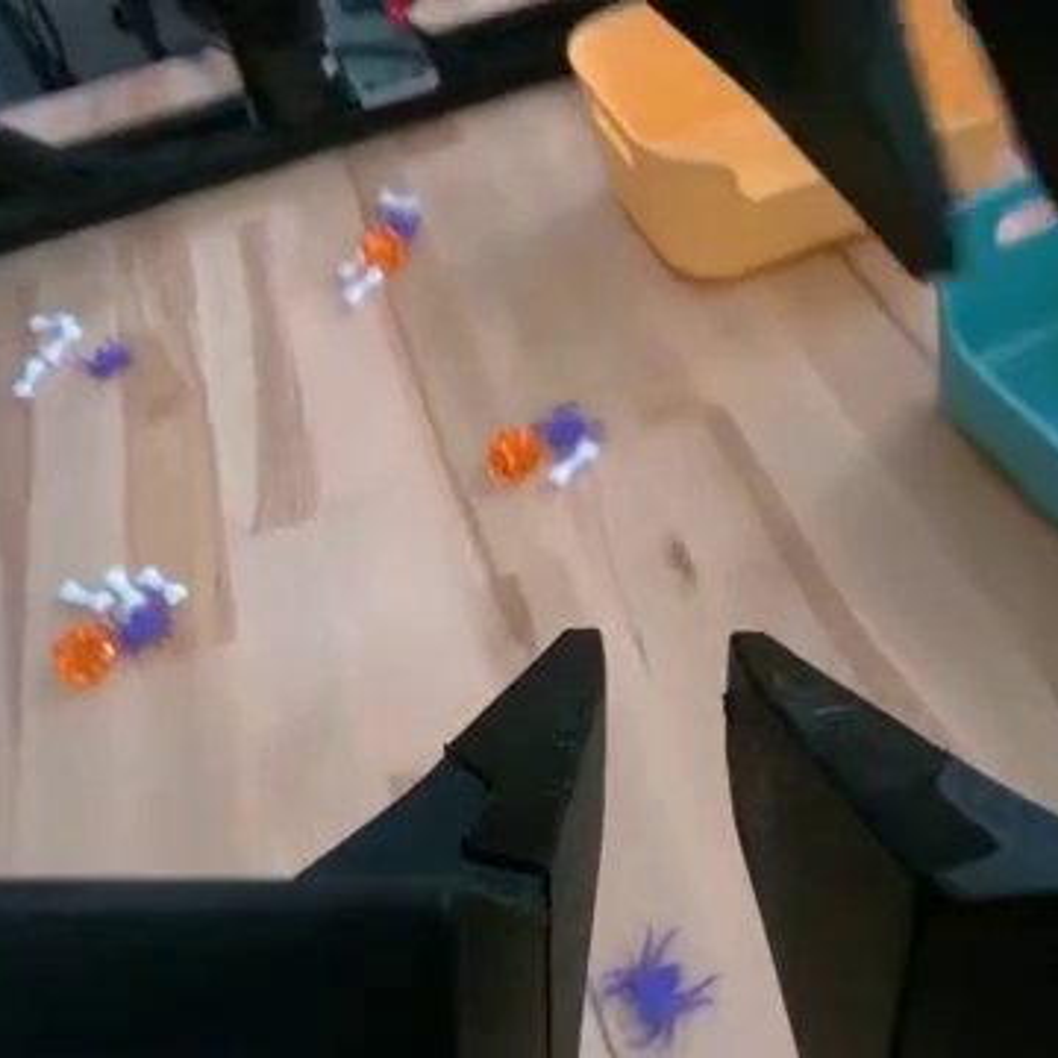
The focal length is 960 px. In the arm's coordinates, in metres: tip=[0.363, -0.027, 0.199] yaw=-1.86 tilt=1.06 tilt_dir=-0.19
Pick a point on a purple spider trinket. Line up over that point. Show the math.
Purple spider trinket: pixel (659, 985)
Spot straight below the gripper: (751, 1053)
Gap right in the picture: about -0.025 m
Gap up in the picture: about 0.018 m
Picture right, in the arm's axes = (cos(yaw), sin(yaw)) = (cos(-1.86), sin(-1.86)) = (-0.285, -0.958)
Picture up, in the arm's axes = (-sin(yaw), cos(yaw)) = (0.958, -0.285)
Move = gap right * picture right + gap up * picture up = -0.025 * (-0.285, -0.958) + 0.018 * (0.958, -0.285) = (0.024, 0.019) m
New position = tip + move = (0.363, -0.027) + (0.024, 0.019) = (0.387, -0.008) m
Length of the move = sqrt(0.024^2 + 0.019^2) = 0.031 m
Already lined up (within 0.02 m)? 0.031 >= 0.02, so no
